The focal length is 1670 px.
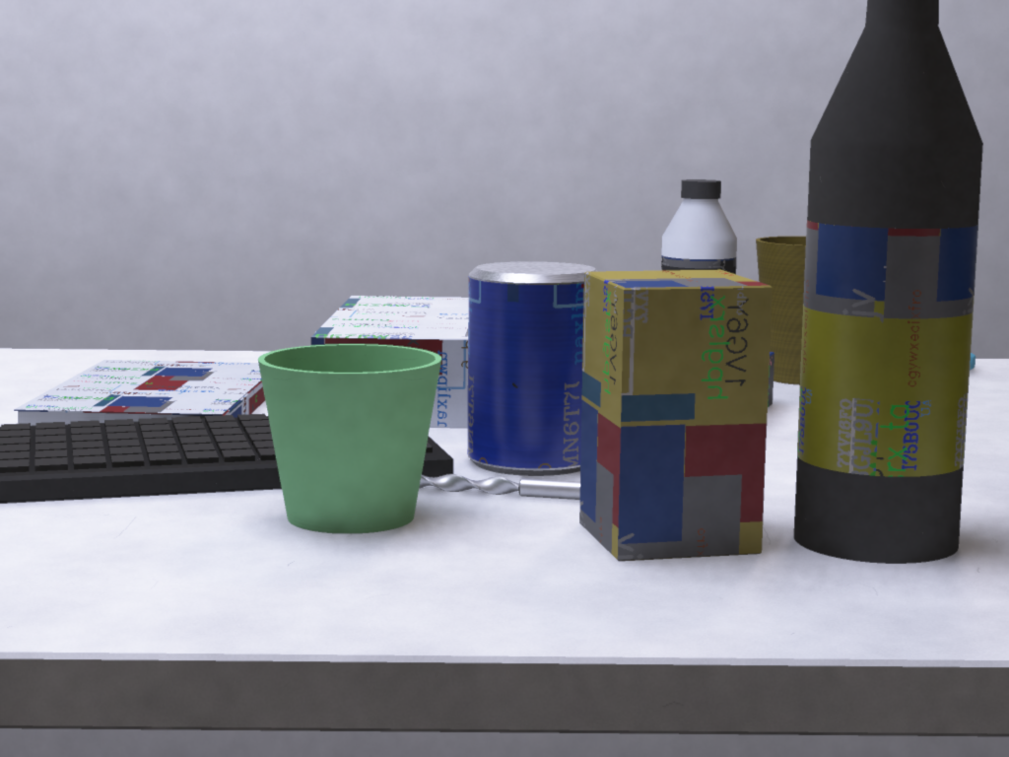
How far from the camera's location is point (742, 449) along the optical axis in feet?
2.460

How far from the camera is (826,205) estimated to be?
2.430 ft

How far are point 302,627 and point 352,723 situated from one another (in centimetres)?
4.8

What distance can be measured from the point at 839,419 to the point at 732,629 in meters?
0.136

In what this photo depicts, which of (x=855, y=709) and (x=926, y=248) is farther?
(x=926, y=248)

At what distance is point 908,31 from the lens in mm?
728

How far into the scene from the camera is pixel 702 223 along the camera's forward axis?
1.242 meters

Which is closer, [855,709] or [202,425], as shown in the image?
[855,709]

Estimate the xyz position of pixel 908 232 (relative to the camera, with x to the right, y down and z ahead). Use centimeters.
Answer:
(17.5, -6.3, 72.3)

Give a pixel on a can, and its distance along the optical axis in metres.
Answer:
(525, 367), 0.894 metres

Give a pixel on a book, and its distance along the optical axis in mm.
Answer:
[149,392], 1054 mm

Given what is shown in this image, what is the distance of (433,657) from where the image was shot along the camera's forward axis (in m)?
0.621

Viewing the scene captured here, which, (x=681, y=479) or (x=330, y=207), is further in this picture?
(x=330, y=207)

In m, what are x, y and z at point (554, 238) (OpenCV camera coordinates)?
(0.049, -0.138, 1.639)

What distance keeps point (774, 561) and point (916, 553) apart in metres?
0.064

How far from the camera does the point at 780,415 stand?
108.4 cm

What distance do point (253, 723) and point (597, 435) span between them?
22.7cm

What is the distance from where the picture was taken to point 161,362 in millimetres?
1169

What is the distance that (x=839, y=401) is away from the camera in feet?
2.447
